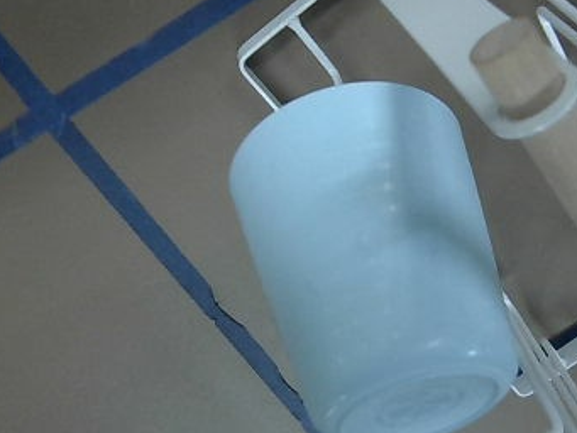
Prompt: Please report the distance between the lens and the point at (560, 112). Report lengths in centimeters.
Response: 14.2 centimeters

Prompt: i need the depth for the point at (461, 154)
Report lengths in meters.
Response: 0.228 meters

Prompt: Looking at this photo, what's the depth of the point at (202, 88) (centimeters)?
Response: 31.5 centimeters

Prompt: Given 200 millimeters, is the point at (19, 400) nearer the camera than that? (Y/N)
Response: N

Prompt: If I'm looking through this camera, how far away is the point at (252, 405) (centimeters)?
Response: 39.0 centimeters

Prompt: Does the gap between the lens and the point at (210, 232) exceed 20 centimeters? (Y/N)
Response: Y

